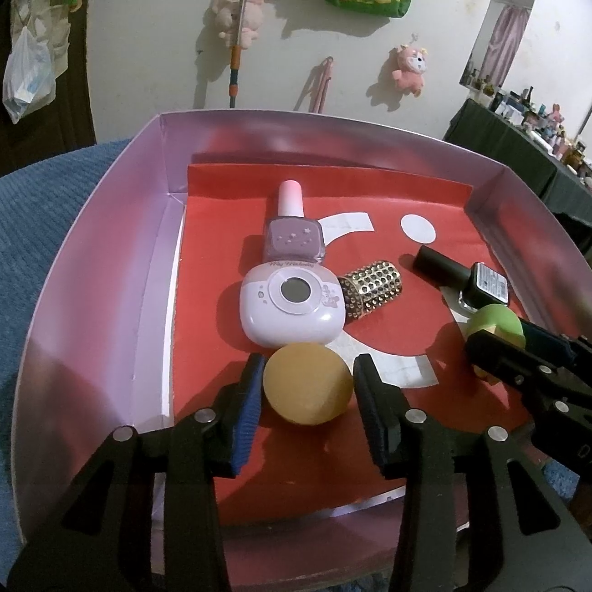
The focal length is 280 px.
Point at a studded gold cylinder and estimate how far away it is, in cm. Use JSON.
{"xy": [372, 289], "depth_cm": 14.2}
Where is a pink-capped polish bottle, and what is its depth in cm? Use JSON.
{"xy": [293, 227], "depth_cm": 16.0}
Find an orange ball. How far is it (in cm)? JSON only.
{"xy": [307, 383], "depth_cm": 10.7}
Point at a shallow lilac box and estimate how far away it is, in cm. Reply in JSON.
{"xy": [96, 282], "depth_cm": 8.9}
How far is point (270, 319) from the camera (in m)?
0.122
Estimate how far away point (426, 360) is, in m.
0.147
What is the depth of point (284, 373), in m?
0.109
